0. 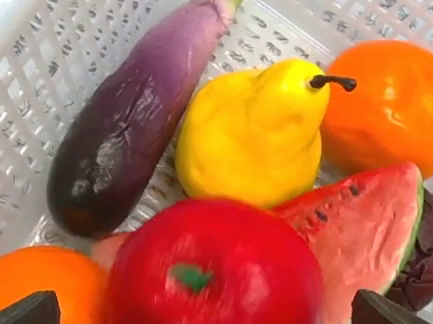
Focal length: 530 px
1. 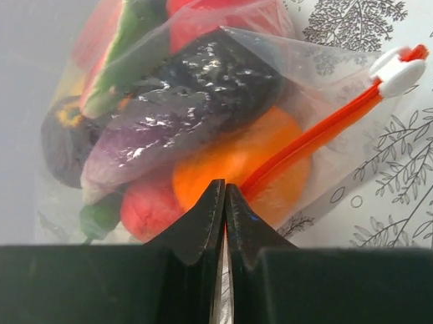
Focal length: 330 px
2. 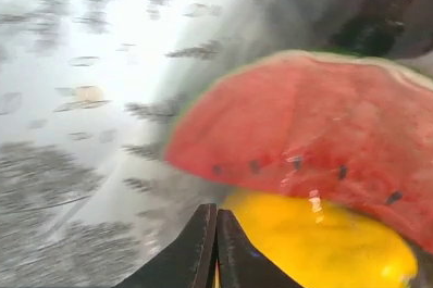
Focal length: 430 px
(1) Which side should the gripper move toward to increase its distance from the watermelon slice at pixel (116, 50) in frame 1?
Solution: Right
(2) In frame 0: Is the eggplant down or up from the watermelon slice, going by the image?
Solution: Up
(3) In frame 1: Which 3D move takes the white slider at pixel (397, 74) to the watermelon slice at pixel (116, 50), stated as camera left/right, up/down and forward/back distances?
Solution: Left: 4.4 inches, up: 1.0 inches, forward: 2.2 inches
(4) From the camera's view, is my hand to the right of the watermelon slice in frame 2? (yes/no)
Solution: No
